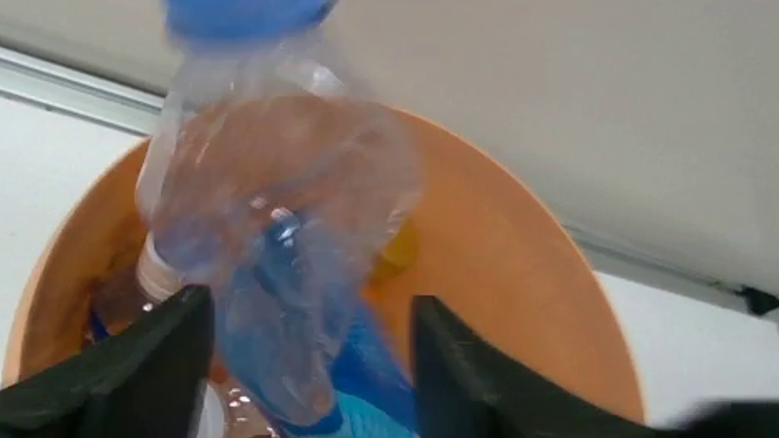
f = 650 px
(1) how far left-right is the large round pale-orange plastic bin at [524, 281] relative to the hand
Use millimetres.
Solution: right 95 millimetres
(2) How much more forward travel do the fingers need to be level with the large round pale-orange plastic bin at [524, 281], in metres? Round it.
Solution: about 0.10 metres
